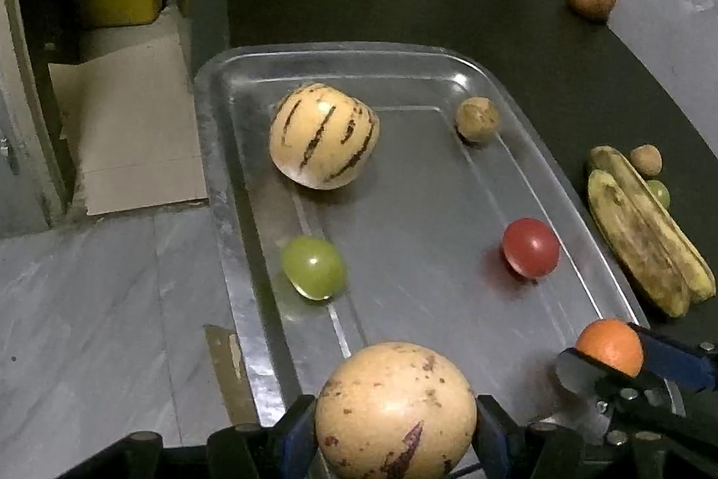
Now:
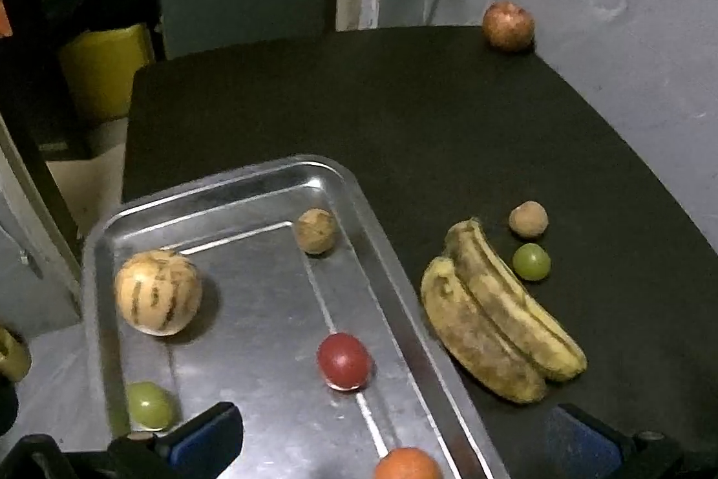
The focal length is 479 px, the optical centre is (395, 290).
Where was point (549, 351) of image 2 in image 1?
[692, 272]
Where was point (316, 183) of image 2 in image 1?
[460, 79]
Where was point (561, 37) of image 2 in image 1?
[642, 18]
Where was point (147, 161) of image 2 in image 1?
[257, 17]
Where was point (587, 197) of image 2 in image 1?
[673, 158]
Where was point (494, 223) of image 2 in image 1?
hidden
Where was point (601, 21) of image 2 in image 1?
[685, 13]
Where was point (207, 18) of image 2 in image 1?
out of view
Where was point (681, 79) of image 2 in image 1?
out of view
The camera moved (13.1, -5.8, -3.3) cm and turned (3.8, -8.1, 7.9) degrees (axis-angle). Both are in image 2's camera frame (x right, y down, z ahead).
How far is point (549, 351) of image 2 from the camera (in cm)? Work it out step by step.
Match in image 1: (692, 272)
Lens distortion: too large to triangulate
Depth by eye ~ 26.6 cm
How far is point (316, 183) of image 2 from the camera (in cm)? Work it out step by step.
Match in image 1: (460, 79)
Lens distortion: too large to triangulate
Depth by eye ~ 35.7 cm
